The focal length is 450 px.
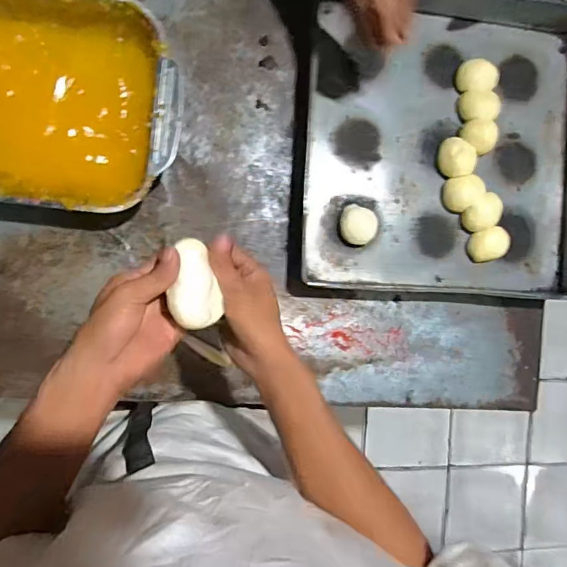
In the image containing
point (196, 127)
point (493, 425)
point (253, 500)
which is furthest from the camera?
point (493, 425)

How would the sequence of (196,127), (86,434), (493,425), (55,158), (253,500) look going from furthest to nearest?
(493,425) > (196,127) > (55,158) > (86,434) > (253,500)

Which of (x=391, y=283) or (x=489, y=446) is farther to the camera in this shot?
(x=489, y=446)

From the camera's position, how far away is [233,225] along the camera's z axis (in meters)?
0.650

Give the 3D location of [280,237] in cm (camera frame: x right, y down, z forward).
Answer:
(-0.4, -6.9, 66.7)

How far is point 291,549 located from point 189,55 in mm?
628

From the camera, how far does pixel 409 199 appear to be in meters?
0.699

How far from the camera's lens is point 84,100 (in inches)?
22.95

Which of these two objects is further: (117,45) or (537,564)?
(537,564)

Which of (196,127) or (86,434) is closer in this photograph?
(86,434)

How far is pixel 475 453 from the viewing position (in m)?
1.549

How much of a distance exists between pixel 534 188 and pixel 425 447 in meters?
0.983

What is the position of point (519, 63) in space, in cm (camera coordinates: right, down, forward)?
(38.1, -35.5, 72.2)

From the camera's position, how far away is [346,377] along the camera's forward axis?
68.2 cm

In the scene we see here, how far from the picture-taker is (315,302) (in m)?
0.679

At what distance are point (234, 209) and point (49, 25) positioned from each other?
32.9 cm

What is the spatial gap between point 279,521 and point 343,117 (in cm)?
56.2

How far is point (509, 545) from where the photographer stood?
156.0 centimetres

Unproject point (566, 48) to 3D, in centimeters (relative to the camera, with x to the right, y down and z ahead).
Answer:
(46.4, -38.5, 73.4)

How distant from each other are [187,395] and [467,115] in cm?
58.9

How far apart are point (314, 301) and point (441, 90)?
384 mm

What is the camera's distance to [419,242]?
2.288 ft

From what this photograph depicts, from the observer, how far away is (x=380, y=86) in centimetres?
68.7
